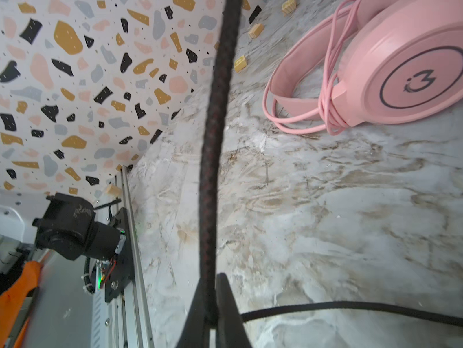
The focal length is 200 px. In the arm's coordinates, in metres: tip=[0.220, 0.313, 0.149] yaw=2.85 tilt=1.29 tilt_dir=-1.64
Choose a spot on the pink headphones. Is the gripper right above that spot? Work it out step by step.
Pink headphones: pixel (418, 56)
Going straight down, the gripper lands at: (299, 319)
Gap right in the image ≈ 0.157 m
Gap up in the image ≈ 0.130 m
Image right, in the arm's axes = (cos(yaw), sin(yaw)) = (cos(2.85), sin(2.85)) = (-0.958, 0.287)
Image up, in the arm's axes = (-sin(yaw), cos(yaw)) = (-0.287, -0.958)
Move = gap right × image right + gap up × image up = 0.157 × (-0.958, 0.287) + 0.130 × (-0.287, -0.958) = (-0.188, -0.079) m
New position = tip + move = (0.220, 0.313) + (-0.188, -0.079) = (0.032, 0.234) m
Length of the move = √((-0.188)² + (-0.079)²) = 0.204 m
Lined up (within 0.02 m)? 0.204 ≥ 0.02, so no
